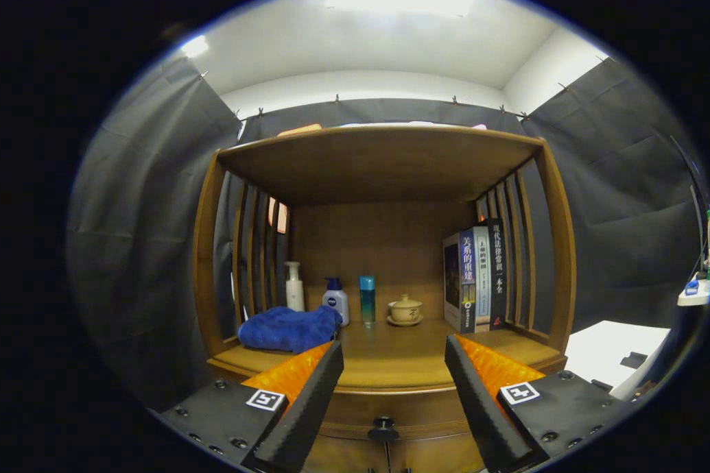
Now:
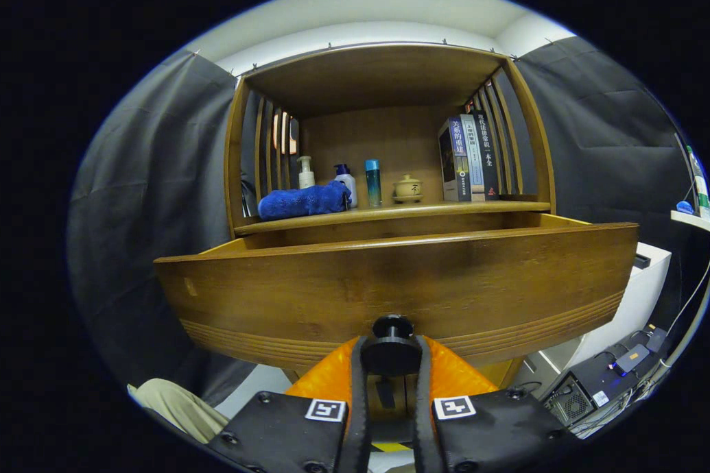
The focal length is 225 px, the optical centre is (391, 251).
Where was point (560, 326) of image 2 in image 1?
out of view
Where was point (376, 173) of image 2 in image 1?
[371, 292]
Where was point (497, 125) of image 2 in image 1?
[514, 241]
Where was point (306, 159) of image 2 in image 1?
[295, 265]
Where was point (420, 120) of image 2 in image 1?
[424, 220]
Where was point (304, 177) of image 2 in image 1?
[292, 286]
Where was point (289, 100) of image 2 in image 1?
[275, 187]
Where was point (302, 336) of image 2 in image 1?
out of view
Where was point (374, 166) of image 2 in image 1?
[369, 285]
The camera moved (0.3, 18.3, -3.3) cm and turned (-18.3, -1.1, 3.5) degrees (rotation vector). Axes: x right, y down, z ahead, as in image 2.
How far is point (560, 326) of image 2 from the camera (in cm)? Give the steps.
Same point in image 1: out of view, so can't triangulate
Depth by eye ≈ 15.5 cm
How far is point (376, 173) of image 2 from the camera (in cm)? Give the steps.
Same point in image 1: (371, 292)
Lens distortion: too large to triangulate
Depth by eye ≈ 57.6 cm
